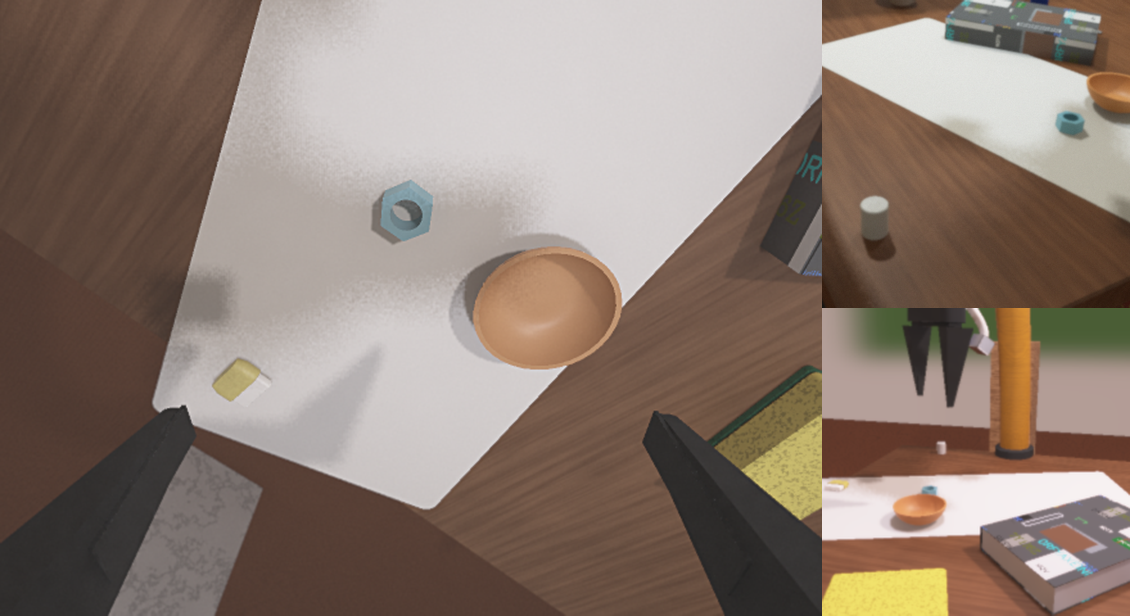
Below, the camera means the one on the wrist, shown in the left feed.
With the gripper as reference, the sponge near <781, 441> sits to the right.
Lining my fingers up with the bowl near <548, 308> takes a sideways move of 8 cm right.
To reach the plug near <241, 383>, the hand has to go left.
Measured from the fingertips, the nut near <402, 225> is 16 cm away.
